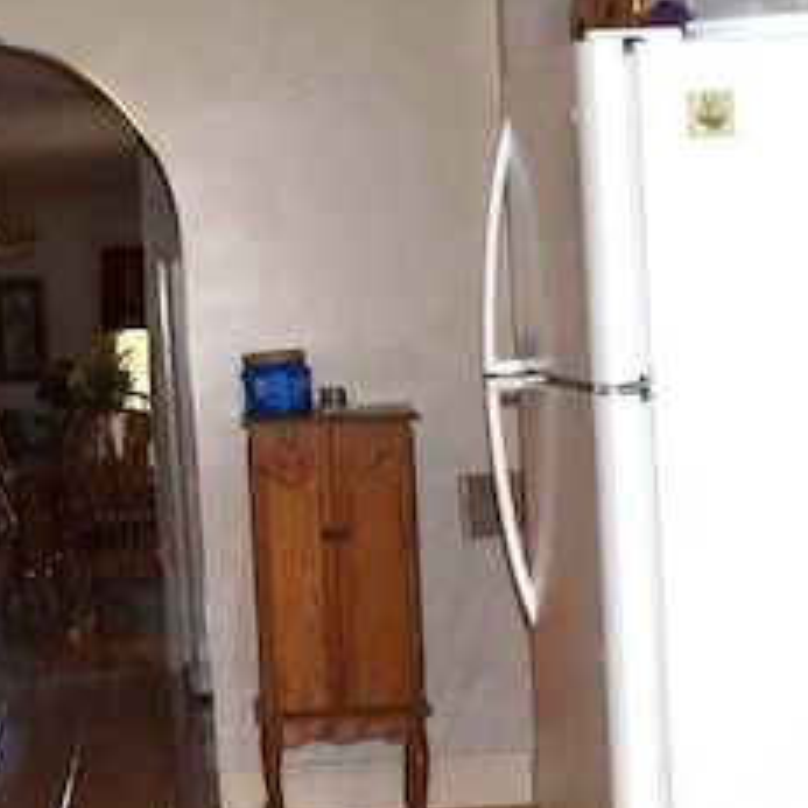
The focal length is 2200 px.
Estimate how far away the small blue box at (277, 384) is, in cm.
569.1
